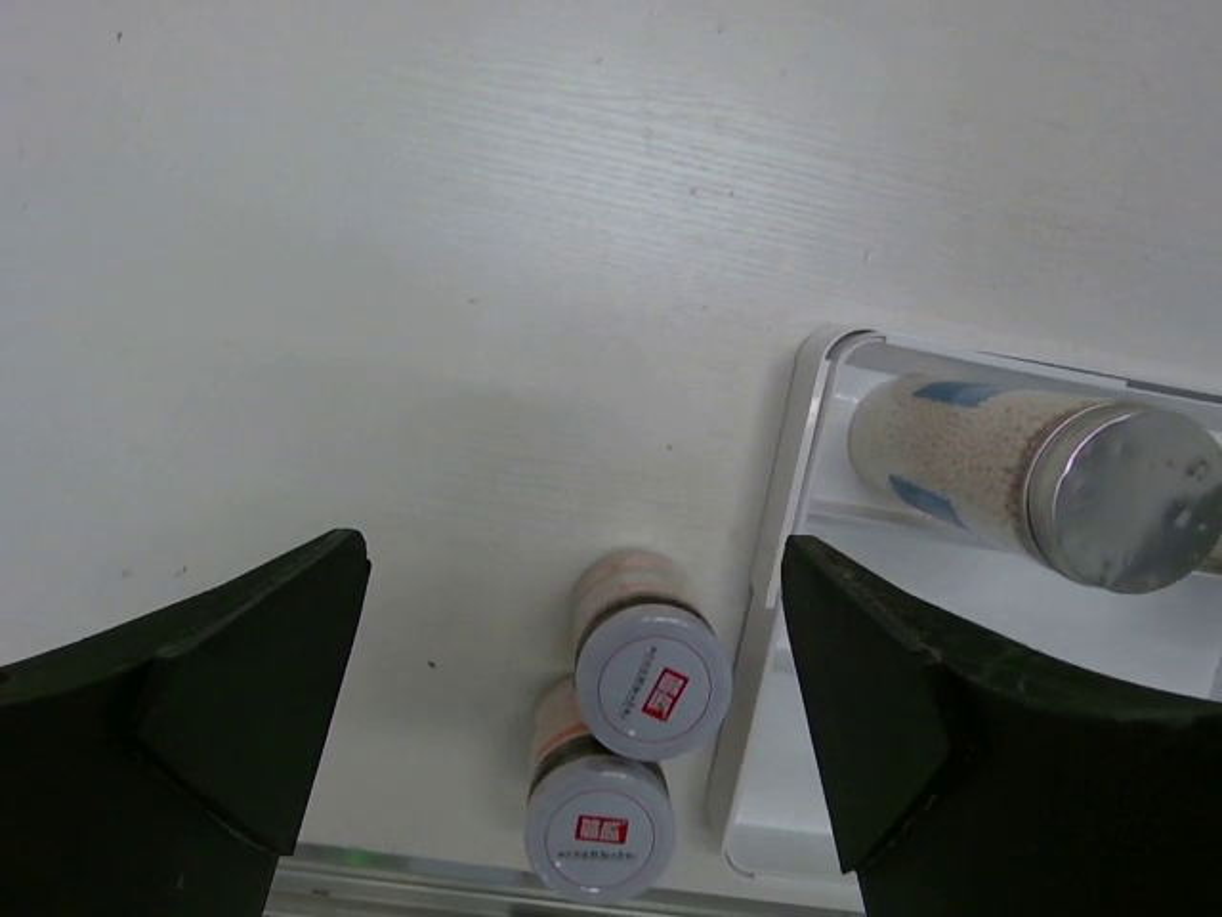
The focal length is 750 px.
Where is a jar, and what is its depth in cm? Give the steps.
Location: (600, 816)
Edge pixels: (531, 786), (668, 797)
Size in the image = √((668 − 531)² + (797 − 786)²) = 137 px
True size ≈ 5.6 cm
Depth = focal length × true size / size in the image = 750 × 5.6 / 137 = 30.7 cm
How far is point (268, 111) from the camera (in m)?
0.340
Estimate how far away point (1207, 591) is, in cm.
39.4
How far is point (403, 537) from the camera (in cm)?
37.3
